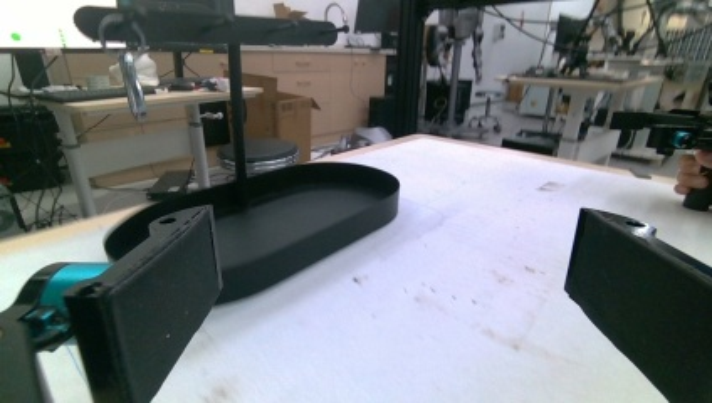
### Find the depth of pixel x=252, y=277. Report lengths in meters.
About 0.260 meters from the camera.

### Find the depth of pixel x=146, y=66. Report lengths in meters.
About 1.631 meters from the camera.

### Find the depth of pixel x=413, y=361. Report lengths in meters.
About 0.210 meters from the camera.

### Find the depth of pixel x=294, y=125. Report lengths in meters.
About 2.348 meters from the camera.

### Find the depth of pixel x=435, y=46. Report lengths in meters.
About 3.670 meters from the camera.

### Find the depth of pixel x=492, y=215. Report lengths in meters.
About 0.417 meters from the camera.

